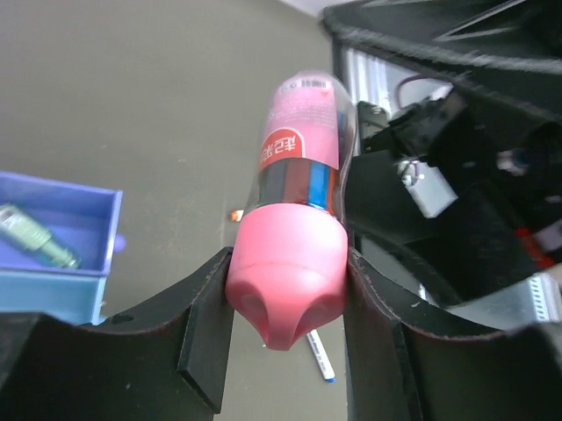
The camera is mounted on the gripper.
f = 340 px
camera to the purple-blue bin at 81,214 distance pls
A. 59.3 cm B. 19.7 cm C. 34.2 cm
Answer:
C
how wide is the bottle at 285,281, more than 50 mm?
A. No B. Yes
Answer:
A
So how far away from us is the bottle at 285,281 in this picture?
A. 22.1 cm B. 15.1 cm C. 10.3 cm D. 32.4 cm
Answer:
C
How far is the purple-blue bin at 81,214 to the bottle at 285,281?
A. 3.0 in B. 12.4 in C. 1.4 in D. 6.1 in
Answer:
B
